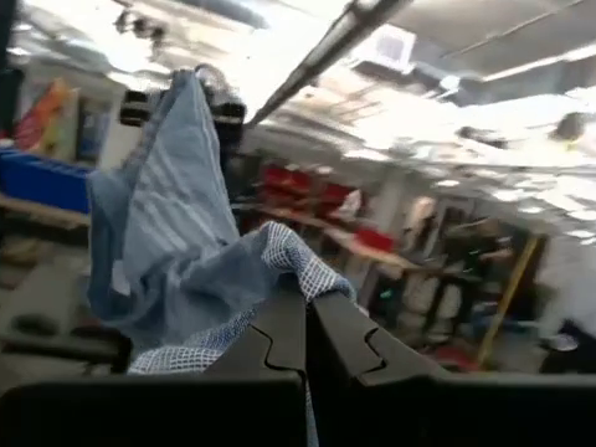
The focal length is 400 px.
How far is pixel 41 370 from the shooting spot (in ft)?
3.208

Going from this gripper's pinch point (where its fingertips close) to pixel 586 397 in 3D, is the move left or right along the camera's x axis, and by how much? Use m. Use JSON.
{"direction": "right", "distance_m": 0.024}

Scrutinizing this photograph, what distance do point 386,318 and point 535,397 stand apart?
4045mm

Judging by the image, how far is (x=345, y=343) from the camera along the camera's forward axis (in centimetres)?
7.0

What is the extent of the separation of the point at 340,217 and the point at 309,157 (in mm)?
735

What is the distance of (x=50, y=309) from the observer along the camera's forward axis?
1.147 m

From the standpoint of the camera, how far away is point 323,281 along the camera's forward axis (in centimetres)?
9.9

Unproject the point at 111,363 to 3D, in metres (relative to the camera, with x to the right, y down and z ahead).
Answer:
(-0.507, 0.379, 1.044)

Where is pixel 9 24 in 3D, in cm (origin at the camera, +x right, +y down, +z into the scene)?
(-45.0, -31.2, 58.5)

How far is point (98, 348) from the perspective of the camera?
1.048 metres

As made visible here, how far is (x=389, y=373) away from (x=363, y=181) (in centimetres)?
441.4

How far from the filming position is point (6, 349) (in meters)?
0.958

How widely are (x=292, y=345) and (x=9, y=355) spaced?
1.207 m

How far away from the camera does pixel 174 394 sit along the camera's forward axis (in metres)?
0.034

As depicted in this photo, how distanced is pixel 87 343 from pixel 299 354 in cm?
119.1

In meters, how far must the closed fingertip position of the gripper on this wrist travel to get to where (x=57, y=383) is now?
0.079

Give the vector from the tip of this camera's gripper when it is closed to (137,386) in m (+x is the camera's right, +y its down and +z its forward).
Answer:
(-0.014, -0.005, -0.076)

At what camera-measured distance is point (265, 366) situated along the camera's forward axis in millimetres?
60

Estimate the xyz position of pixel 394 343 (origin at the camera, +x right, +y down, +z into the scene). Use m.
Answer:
(0.016, 0.020, 0.070)

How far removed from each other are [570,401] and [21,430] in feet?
0.158

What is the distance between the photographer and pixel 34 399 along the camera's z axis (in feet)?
0.106
